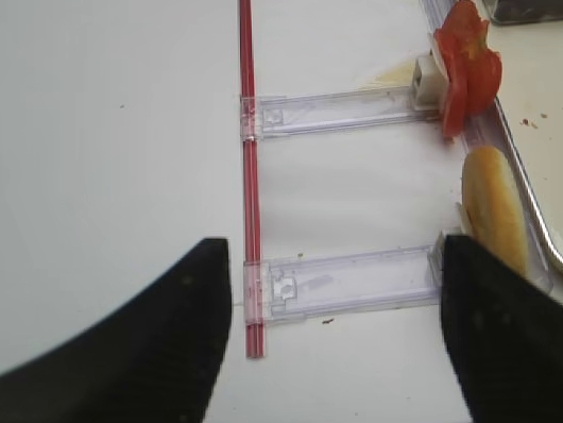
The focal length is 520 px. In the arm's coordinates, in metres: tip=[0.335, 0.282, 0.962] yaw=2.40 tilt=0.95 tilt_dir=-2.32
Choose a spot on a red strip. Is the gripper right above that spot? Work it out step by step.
Red strip: at (255, 339)
Where the gripper would land: (332, 402)
Gap right in the picture ≈ -0.045 m
Gap up in the picture ≈ 0.035 m
Picture right, in the arm's axes = (cos(yaw), sin(yaw)) = (cos(2.40), sin(2.40)) = (-0.737, 0.675)
Picture up, in the arm's axes = (-sin(yaw), cos(yaw)) = (-0.675, -0.737)
Move = gap right * picture right + gap up * picture up = -0.045 * (-0.737, 0.675) + 0.035 * (-0.675, -0.737) = (0.010, -0.056) m
Target = tip + move = (0.335, 0.282) + (0.010, -0.056) = (0.345, 0.226) m
Length of the move = sqrt(0.010^2 + (-0.056)^2) = 0.057 m
Lined up (within 0.02 m)? 0.057 >= 0.02, so no
